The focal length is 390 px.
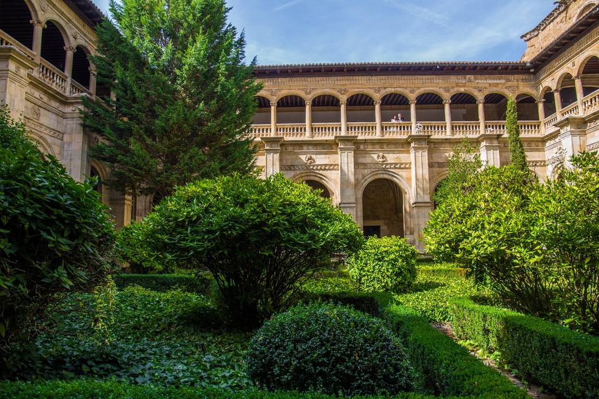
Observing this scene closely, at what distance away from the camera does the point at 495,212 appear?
794 cm

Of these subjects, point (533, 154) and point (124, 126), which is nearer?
point (124, 126)

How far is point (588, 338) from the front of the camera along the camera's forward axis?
5.24m

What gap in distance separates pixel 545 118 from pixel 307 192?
68.8 ft

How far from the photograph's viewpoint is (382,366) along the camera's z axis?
4082 millimetres

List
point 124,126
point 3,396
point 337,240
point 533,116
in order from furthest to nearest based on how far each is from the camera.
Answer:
point 533,116, point 124,126, point 337,240, point 3,396

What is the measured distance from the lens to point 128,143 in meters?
15.1

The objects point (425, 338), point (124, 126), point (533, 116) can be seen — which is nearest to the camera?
point (425, 338)

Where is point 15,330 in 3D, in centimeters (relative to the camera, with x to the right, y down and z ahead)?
(-299, 139, 416)

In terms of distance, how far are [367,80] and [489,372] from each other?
2107 cm

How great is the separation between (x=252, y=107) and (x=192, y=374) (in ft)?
41.5

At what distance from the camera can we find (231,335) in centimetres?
704

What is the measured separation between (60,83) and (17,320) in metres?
14.4

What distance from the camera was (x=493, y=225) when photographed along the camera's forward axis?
7.63 m

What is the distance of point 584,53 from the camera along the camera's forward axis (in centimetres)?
1933

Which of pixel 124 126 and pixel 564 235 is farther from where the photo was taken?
pixel 124 126

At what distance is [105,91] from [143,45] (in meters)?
8.42

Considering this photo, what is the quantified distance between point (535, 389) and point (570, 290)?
6.73 feet

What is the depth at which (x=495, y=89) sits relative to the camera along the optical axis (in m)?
23.1

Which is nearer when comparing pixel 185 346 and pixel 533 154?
pixel 185 346

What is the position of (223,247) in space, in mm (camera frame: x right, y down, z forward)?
(-1280, 799, 6594)

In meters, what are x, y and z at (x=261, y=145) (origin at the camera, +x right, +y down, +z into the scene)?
(-2.14, -3.01, 21.97)

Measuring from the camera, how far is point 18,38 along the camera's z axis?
58.4 feet
